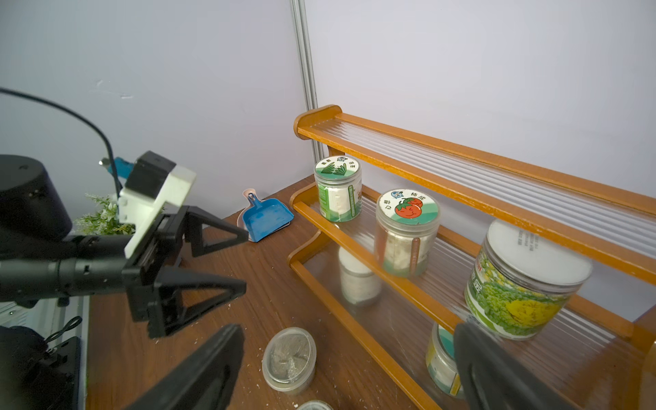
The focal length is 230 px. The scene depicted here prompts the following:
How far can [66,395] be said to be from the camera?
0.379 metres

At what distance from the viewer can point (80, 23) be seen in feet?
1.465

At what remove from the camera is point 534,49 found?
338 millimetres

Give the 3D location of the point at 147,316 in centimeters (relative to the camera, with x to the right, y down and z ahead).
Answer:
(-18.9, 10.2, 22.7)

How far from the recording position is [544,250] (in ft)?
0.731

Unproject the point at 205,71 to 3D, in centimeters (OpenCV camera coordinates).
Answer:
(-34.3, -32.5, 59.2)

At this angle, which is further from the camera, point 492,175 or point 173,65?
point 173,65

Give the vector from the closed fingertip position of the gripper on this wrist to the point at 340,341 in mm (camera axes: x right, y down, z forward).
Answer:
(4, 181, 326)

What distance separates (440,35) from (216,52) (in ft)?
1.760

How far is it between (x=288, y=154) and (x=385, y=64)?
43.7cm

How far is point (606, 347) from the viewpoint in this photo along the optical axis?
0.243 metres

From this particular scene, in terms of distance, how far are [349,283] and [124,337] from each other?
45.7 cm

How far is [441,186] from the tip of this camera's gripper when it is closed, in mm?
197

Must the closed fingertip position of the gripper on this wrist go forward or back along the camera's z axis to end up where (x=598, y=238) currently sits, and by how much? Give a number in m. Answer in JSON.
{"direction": "forward", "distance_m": 0.083}

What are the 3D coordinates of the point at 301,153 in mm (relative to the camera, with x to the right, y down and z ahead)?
(-135, -187, 865)

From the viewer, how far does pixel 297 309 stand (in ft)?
1.565

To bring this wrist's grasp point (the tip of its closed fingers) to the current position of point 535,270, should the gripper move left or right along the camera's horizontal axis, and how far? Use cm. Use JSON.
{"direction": "right", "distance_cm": 18.0}

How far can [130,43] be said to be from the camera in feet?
1.628

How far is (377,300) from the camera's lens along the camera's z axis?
18.67 inches

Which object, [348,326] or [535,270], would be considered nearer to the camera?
[535,270]

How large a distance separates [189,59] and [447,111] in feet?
2.029

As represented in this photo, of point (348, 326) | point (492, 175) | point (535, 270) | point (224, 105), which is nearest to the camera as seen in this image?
point (535, 270)

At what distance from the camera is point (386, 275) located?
1.088ft

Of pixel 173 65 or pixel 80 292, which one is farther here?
pixel 173 65

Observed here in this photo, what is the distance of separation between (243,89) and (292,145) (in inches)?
9.01

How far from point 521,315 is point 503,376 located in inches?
8.74

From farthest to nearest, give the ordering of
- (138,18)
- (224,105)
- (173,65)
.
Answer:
1. (224,105)
2. (173,65)
3. (138,18)
